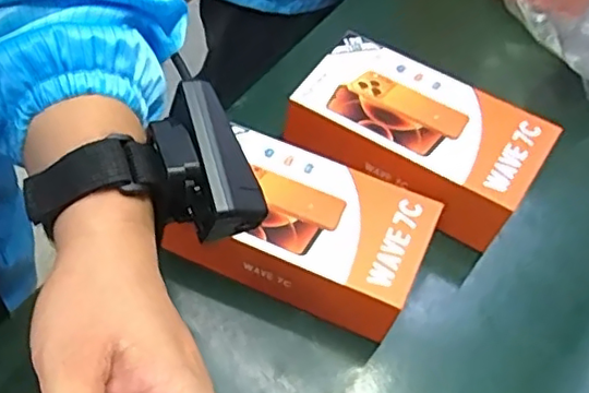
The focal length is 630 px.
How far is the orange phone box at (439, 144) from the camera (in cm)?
49.6
